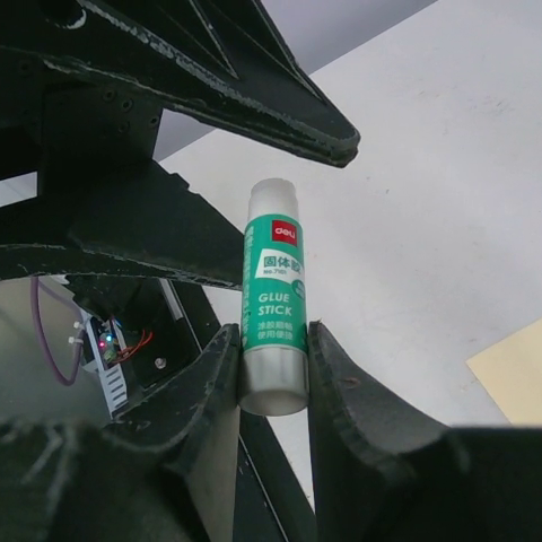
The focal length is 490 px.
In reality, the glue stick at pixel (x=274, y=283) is 0.7 in wide.
